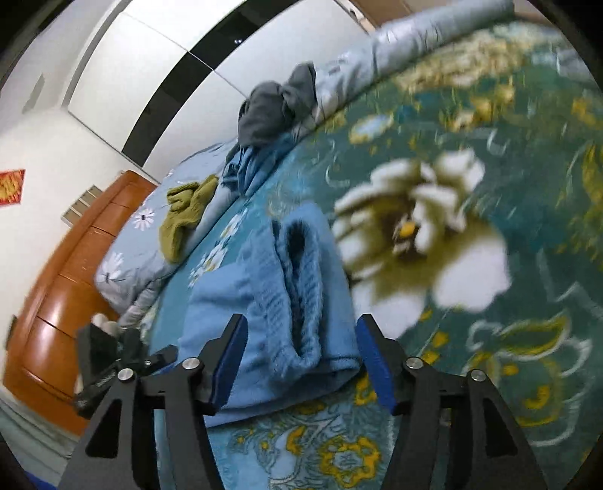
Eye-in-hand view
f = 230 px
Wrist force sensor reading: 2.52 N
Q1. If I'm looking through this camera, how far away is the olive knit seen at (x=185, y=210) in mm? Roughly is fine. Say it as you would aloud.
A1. Five hundred ninety millimetres

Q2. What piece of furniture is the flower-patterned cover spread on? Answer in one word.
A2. Bed

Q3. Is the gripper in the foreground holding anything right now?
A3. No, its jaws are open and nothing is gripped between them.

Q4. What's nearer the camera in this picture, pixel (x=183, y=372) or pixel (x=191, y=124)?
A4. Pixel (x=183, y=372)

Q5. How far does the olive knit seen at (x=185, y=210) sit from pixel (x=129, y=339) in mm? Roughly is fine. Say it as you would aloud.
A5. Three hundred ninety millimetres

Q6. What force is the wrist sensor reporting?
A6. The wrist sensor is reporting 2.52 N.

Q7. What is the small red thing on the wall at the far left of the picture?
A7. It is a red decoration with yellow markings.

